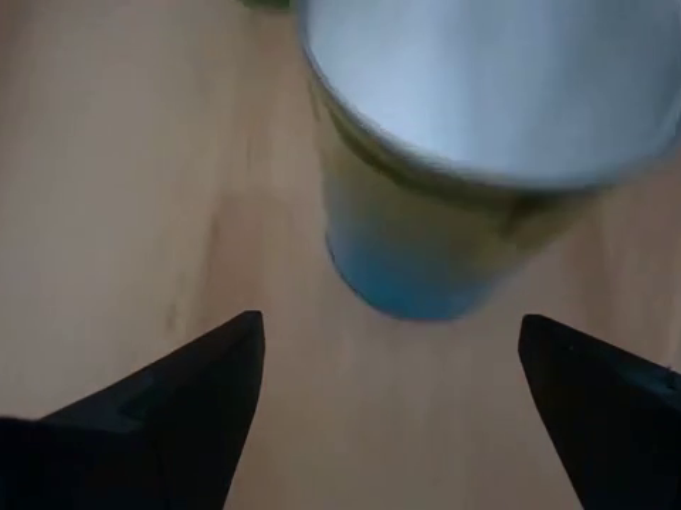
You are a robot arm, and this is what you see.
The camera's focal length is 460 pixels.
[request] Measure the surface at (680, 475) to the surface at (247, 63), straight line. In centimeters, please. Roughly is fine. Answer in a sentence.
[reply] It's about 18 cm.
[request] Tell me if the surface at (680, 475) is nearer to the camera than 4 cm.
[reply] no
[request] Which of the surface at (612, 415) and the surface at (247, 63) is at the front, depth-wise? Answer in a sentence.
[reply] The surface at (612, 415) is closer to the camera.
